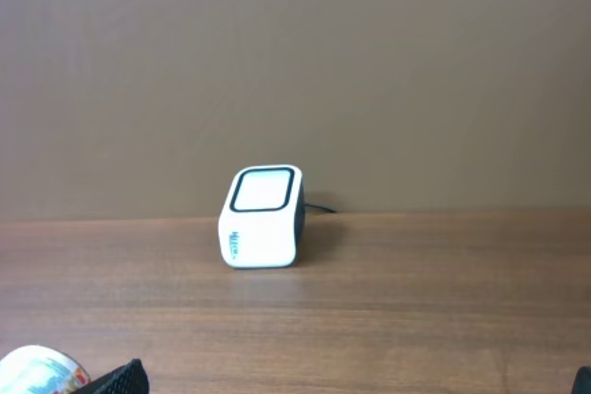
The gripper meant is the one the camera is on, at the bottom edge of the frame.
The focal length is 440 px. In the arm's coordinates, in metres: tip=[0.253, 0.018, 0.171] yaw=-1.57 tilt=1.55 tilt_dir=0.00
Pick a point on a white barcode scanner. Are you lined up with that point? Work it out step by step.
White barcode scanner: pixel (262, 216)
Going straight down, the gripper lands: below the picture
Gap right in the picture ≈ -0.120 m
Gap up in the picture ≈ 0.385 m
Picture right, in the arm's axes = (cos(yaw), sin(yaw)) = (cos(-1.57), sin(-1.57)) = (0.001, -1.000)
Picture up, in the arm's axes = (-sin(yaw), cos(yaw)) = (1.000, 0.001)
Move = gap right × picture right + gap up × picture up = -0.120 × (0.001, -1.000) + 0.385 × (1.000, 0.001) = (0.385, 0.120) m
Goal = tip + move = (0.253, 0.018) + (0.385, 0.120) = (0.638, 0.138) m
Length of the move = √(0.385² + 0.120²) = 0.403 m
Lined up (within 0.02 m)? 0.403 ≥ 0.02, so no
